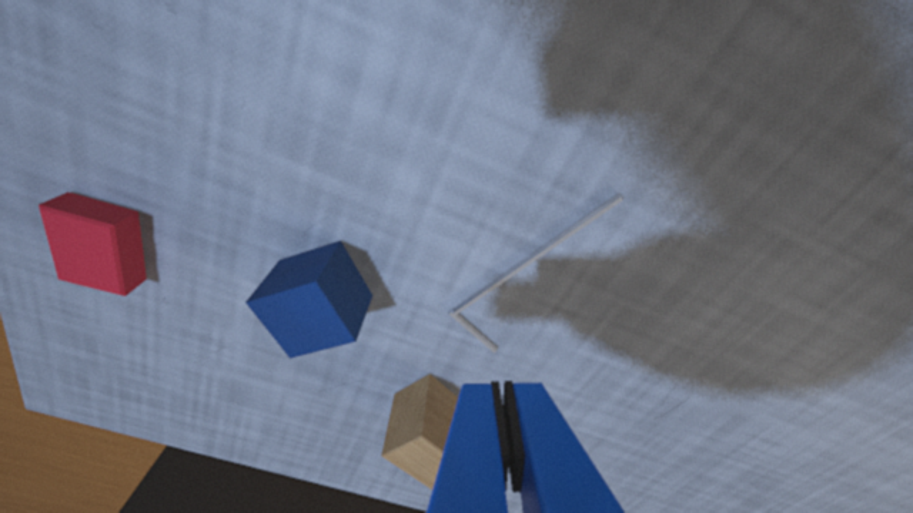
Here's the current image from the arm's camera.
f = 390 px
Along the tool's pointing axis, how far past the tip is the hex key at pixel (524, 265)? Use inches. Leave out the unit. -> 2.8
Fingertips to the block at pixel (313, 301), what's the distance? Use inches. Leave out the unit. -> 3.1
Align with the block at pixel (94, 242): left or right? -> left
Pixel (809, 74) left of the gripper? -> no
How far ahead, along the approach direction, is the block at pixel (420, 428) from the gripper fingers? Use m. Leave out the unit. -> 0.049
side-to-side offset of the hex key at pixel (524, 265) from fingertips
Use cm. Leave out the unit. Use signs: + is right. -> 1.8
